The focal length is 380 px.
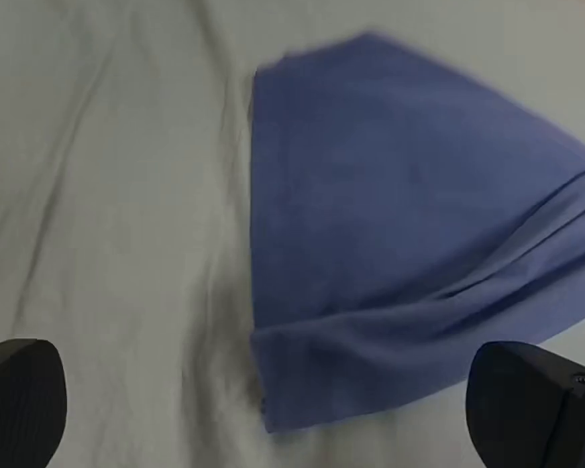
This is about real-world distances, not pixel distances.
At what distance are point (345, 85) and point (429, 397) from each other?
0.674 feet

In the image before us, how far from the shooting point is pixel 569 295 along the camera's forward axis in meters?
0.212

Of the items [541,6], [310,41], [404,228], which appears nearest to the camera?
[404,228]

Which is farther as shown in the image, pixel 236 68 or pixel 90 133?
pixel 236 68

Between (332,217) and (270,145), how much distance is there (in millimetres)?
56

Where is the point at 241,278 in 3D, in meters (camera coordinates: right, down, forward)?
(-0.024, 0.022, 0.184)

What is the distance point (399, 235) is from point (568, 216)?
0.474ft

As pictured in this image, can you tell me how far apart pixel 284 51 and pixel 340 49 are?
47 millimetres

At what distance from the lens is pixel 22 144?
0.606 ft

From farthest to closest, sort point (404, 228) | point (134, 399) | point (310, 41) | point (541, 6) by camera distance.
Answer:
point (541, 6) → point (310, 41) → point (404, 228) → point (134, 399)

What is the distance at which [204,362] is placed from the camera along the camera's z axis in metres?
0.165

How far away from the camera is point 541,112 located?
0.298 metres

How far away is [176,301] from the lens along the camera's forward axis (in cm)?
17.3

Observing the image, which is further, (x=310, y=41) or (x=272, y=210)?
(x=310, y=41)

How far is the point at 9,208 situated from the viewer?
0.169 m

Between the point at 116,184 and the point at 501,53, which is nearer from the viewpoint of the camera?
the point at 116,184

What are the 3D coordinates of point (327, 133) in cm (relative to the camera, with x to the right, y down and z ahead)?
(2.2, -6.2, 23.1)

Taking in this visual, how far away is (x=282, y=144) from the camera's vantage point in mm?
220

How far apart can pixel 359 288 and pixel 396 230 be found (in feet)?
0.140

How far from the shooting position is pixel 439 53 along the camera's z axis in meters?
0.299

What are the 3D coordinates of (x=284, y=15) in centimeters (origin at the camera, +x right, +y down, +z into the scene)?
(-0.5, -18.0, 27.9)

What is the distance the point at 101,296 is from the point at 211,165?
0.092m

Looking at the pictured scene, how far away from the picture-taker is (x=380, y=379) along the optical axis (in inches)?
6.81
